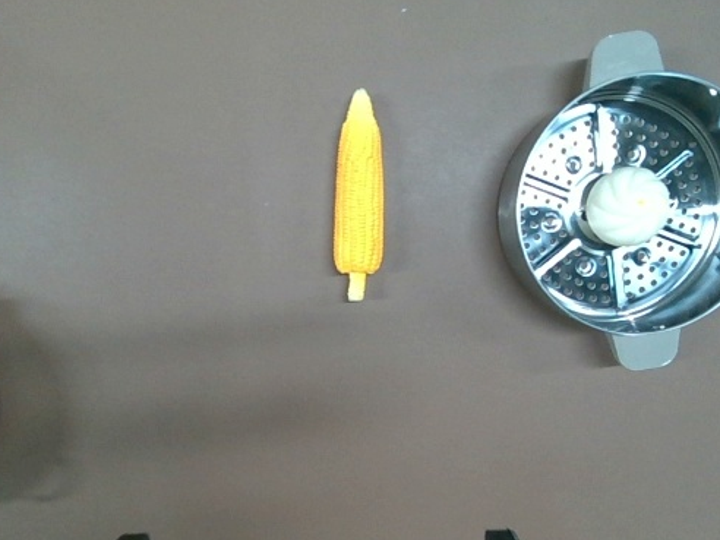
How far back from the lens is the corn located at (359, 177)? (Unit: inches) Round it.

It's roughly 22 inches from the lens.

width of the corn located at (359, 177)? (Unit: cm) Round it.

I'd put it at 5 centimeters.

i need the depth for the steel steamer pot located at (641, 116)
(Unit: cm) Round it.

About 57 centimeters.

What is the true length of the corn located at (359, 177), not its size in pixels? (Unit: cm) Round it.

I make the corn located at (359, 177) about 21 centimeters.

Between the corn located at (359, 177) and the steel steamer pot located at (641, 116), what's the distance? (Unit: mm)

It's about 297 millimeters.

